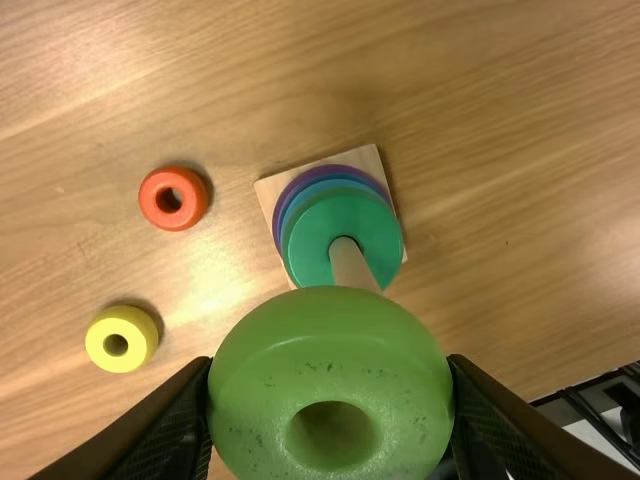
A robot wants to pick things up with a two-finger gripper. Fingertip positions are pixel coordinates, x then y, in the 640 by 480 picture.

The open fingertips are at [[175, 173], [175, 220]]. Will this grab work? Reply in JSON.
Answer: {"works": false, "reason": "too_narrow"}

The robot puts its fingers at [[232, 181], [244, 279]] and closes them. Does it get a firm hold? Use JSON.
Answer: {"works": false, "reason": "misses"}

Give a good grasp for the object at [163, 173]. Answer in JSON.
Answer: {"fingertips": [[156, 151], [197, 240]]}

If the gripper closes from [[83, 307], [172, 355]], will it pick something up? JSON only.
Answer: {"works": true}

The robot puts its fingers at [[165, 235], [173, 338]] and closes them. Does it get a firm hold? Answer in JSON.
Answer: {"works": false, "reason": "misses"}

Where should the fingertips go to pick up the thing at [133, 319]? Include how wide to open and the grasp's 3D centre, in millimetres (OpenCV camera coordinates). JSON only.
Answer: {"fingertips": [[89, 302], [165, 361]], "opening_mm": 69, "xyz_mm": [-144, 70, 287]}

